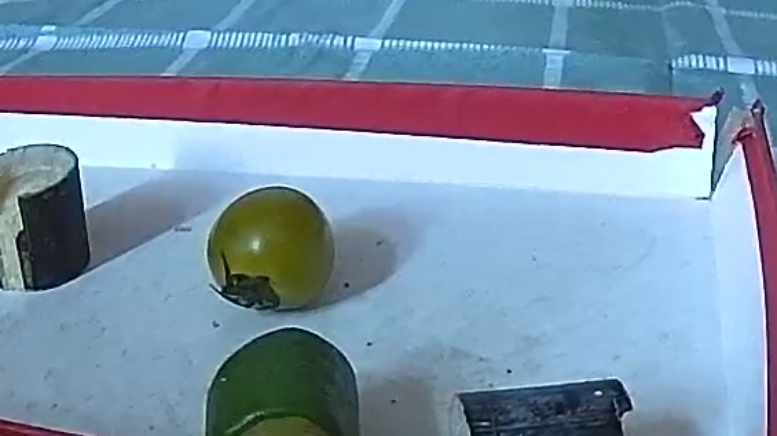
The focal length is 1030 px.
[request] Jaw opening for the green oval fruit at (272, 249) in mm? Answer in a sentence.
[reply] I'd say 34 mm.
